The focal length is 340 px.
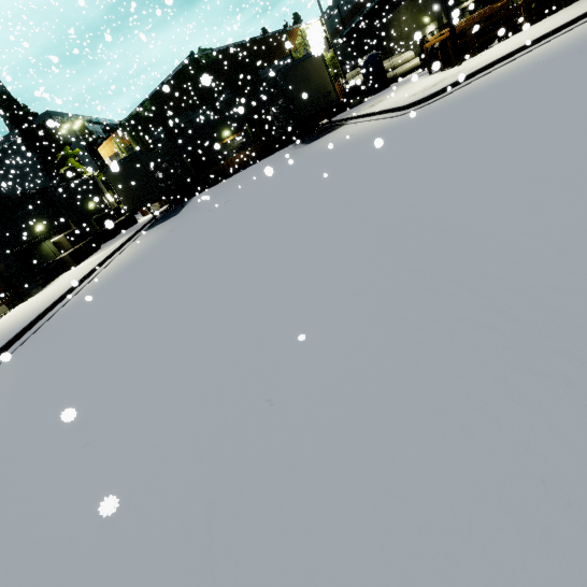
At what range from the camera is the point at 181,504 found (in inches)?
98.9

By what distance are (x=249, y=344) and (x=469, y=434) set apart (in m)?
2.54

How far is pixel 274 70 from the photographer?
1290 inches

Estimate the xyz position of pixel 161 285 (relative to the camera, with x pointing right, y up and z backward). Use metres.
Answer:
(-3.27, 0.20, -8.36)

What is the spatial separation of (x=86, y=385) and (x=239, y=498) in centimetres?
403

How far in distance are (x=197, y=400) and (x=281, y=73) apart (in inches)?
833

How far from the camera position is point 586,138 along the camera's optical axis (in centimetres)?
479

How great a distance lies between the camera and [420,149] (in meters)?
8.18

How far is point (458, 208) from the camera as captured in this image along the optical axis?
4.70m

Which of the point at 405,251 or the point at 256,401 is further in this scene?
the point at 405,251

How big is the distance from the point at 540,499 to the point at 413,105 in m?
15.2

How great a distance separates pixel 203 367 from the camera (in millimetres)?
4081

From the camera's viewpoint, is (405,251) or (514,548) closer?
(514,548)

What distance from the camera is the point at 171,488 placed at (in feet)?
8.81

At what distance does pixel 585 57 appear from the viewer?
8.58m

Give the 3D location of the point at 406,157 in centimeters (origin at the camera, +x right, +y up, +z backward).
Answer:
(261, 315, -817)

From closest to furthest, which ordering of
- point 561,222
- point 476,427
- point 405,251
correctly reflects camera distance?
point 476,427 < point 561,222 < point 405,251

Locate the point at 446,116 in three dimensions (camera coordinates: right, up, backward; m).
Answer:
(4.30, 4.99, -10.02)

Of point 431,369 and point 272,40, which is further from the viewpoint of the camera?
point 272,40

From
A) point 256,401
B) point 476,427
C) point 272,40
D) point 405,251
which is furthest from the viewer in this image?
point 272,40

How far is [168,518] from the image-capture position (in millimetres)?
2457

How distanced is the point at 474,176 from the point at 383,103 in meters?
15.8

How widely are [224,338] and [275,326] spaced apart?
80 cm
